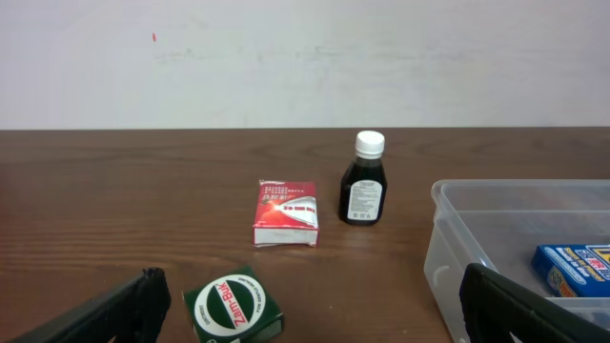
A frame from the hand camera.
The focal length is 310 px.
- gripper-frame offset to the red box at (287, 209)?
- 2.2 centimeters left / 11.6 centimeters down / 22.0 centimeters forward
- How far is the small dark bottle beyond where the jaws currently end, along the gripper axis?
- 23.1 centimeters
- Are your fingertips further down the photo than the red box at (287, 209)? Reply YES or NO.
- YES
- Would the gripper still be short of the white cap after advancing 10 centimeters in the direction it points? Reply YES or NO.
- YES
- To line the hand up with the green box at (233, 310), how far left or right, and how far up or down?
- 5.7 centimeters left / 13.1 centimeters down
